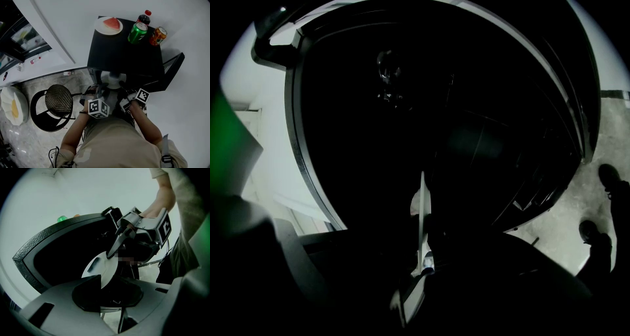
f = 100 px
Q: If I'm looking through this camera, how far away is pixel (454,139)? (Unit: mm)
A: 368
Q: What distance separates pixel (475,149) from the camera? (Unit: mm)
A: 370
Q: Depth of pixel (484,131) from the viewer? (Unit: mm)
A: 342
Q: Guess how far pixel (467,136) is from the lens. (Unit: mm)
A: 357
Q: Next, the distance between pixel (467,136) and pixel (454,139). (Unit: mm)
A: 56
